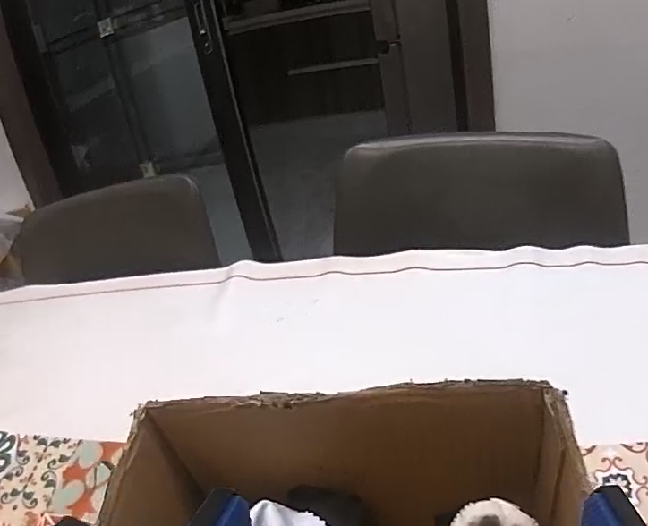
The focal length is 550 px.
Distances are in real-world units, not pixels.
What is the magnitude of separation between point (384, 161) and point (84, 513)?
53.3cm

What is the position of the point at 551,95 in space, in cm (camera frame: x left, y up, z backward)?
(-55.4, 44.3, -127.1)

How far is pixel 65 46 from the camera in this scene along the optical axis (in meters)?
1.61

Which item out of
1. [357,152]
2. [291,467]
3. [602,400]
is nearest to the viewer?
[291,467]

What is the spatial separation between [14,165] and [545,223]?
1.82 meters

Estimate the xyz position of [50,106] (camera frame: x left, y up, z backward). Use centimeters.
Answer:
(97.1, 57.4, -172.6)

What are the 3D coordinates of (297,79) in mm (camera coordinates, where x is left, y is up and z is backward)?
(198, 1192, -3447)

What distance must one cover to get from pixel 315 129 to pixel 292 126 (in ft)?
0.74

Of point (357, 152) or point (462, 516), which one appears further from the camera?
point (357, 152)

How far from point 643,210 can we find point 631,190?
0.08m

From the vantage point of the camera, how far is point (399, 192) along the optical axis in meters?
0.70

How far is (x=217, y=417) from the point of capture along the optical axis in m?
0.30

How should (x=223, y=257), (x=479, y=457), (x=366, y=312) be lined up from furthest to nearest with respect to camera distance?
(x=223, y=257)
(x=366, y=312)
(x=479, y=457)

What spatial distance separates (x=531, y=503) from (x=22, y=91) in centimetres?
198.6

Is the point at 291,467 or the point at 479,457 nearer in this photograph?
the point at 479,457

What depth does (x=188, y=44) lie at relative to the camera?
1.55 m

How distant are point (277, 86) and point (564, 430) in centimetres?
351.6

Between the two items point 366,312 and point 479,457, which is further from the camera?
point 366,312

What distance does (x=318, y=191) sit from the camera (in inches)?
103.75

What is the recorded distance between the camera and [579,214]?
2.076 feet

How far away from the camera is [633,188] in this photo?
1.34 meters

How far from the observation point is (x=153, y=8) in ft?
4.90

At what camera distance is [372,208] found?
714mm
